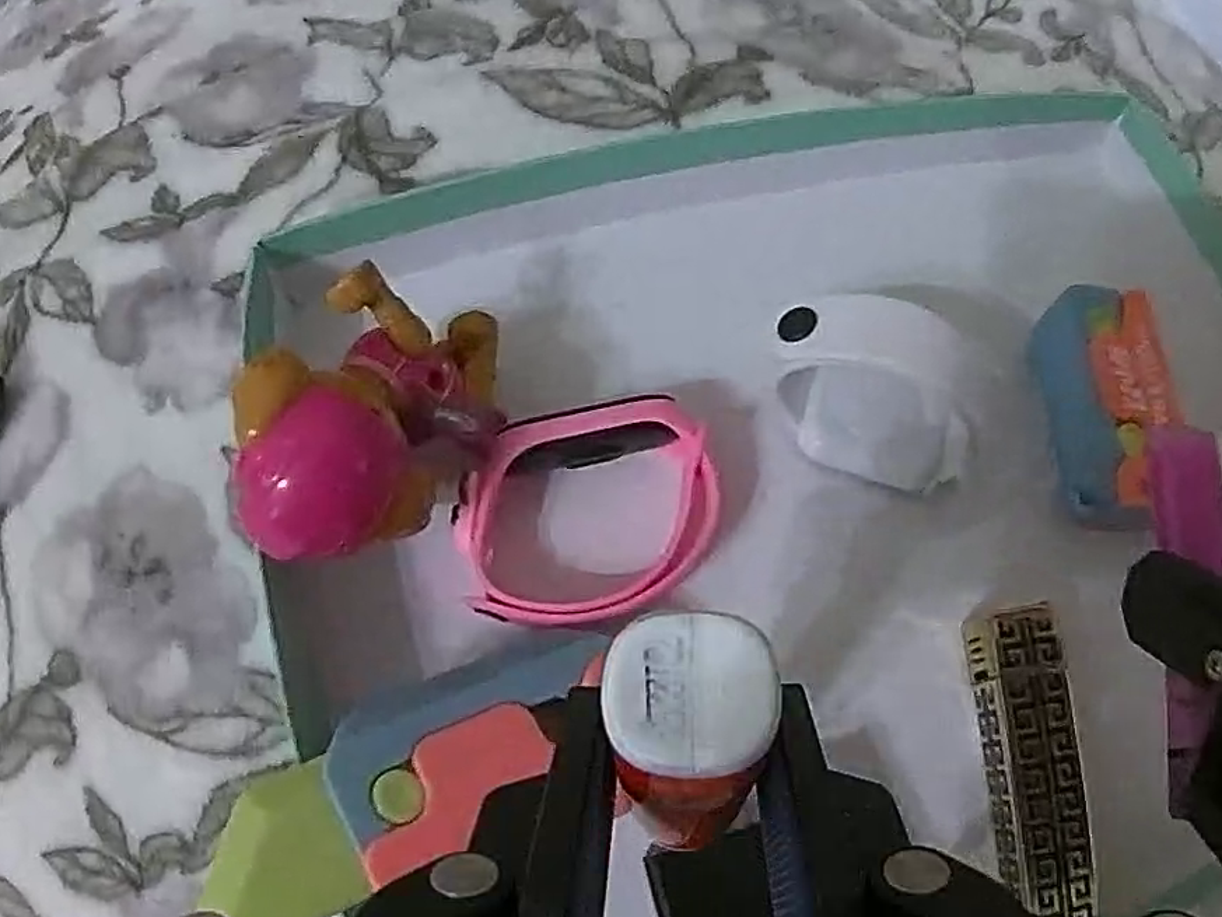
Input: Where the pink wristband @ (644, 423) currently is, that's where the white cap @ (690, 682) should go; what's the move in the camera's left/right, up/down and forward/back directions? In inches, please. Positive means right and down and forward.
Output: (-0.4, -1.5, 4.1)
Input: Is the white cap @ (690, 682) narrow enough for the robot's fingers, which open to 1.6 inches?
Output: Yes
